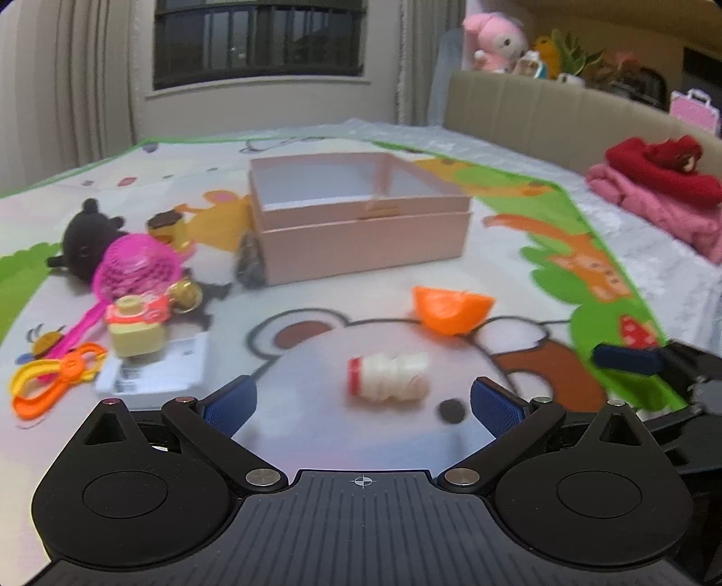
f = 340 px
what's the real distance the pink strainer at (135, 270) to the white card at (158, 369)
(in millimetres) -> 84 mm
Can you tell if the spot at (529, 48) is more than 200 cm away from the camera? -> no
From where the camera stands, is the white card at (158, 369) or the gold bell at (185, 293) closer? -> the white card
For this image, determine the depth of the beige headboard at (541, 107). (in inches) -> 39.6 in
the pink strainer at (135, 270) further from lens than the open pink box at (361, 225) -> no
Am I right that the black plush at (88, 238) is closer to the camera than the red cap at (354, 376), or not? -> no
